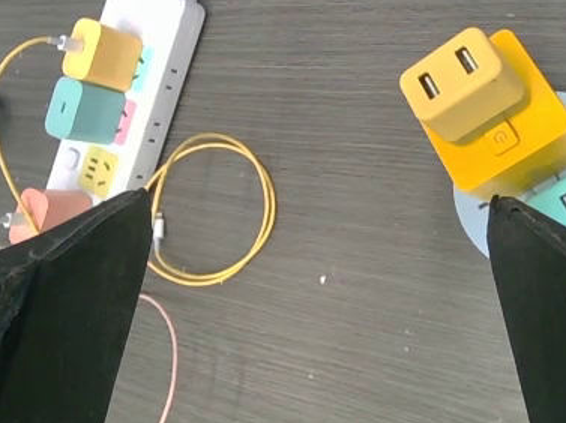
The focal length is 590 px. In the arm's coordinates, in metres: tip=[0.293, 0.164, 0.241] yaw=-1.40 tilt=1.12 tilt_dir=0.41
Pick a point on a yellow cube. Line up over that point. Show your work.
Yellow cube: at (533, 129)
Spot straight below the gripper: (475, 233)
Gap right in the image ~ 0.040 m
Gap up in the image ~ 0.042 m
Image right, in the arm's axes = (cos(yaw), sin(yaw)) = (cos(-1.40), sin(-1.40)) = (0.170, -0.985)
Image up, in the arm's axes = (-sin(yaw), cos(yaw)) = (0.985, 0.170)
Move = gap right * image right + gap up * image up = 0.040 * (0.170, -0.985) + 0.042 * (0.985, 0.170) = (0.048, -0.032) m
Goal = tip + move = (0.293, 0.164) + (0.048, -0.032) = (0.341, 0.132) m
Distance to move = sqrt(0.048**2 + (-0.032)**2) = 0.058 m
Lined up before moving (within 0.02 m)? 0.058 >= 0.02, so no
